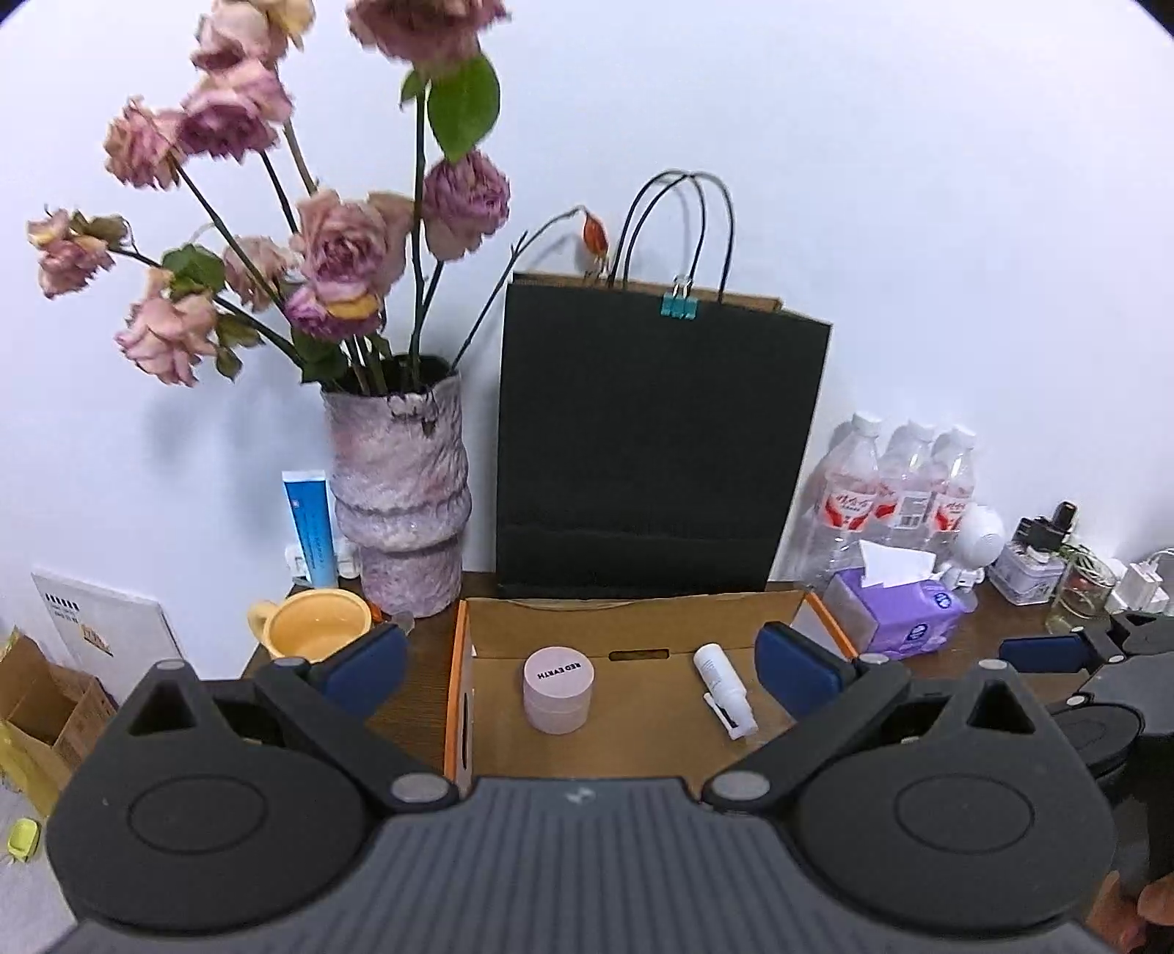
- How far from the white spray bottle at (723, 688) is the cardboard box at (459, 683)?
- ~22.6 cm
- What's the minimum gripper opening that fits around the pink jar at (558, 690)?
- ~5.5 cm
